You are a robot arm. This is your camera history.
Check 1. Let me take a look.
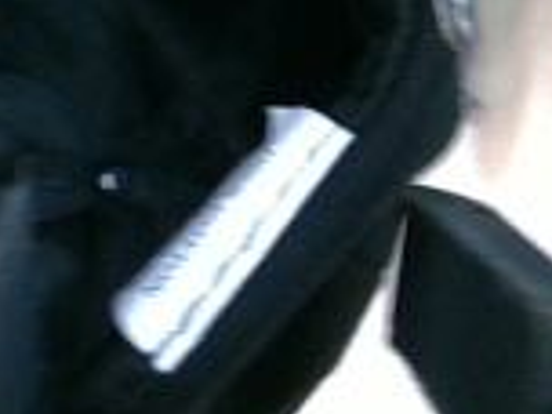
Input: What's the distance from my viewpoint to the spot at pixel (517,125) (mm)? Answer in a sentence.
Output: The estimated depth of the spot at pixel (517,125) from the camera is 216 mm.
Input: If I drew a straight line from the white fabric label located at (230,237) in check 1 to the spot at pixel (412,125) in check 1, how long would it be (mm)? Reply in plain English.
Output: Straight-line distance, the white fabric label located at (230,237) in check 1 to the spot at pixel (412,125) in check 1: 28 mm.
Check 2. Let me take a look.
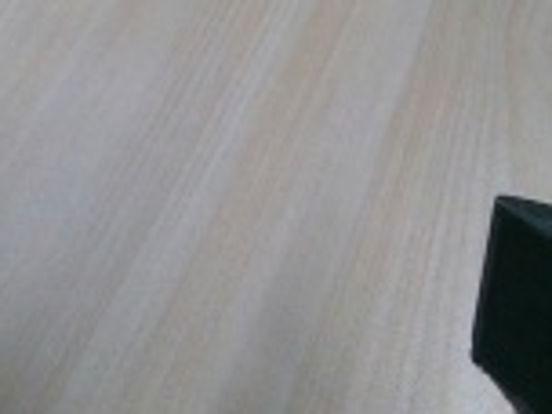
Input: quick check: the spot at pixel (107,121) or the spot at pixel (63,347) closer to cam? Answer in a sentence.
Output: For the spot at pixel (107,121) versus the spot at pixel (63,347), closer to the camera is the spot at pixel (63,347).
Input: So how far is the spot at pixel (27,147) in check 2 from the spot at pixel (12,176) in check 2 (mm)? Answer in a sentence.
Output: Between the spot at pixel (27,147) in check 2 and the spot at pixel (12,176) in check 2, the distance is 9 mm.
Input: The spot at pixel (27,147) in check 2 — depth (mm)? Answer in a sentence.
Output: The distance from the camera to the spot at pixel (27,147) in check 2 is 183 mm.
